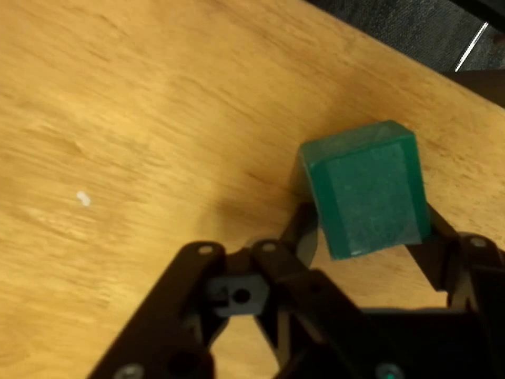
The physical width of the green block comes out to 3.9 centimeters.
